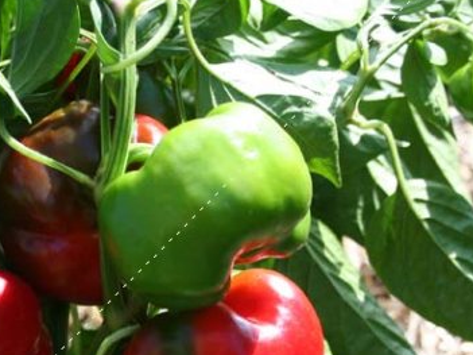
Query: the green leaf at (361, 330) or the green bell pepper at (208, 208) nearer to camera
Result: The green bell pepper.
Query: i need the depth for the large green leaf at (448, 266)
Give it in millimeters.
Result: 846 mm or so.
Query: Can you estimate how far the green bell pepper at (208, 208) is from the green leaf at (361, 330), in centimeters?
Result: roughly 17.9 cm
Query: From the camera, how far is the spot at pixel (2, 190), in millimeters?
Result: Roughly 791 mm from the viewpoint.
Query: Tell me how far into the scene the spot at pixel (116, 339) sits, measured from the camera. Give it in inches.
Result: I'd say 30.3 in.
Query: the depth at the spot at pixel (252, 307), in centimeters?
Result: Somewhere near 76.8 cm.
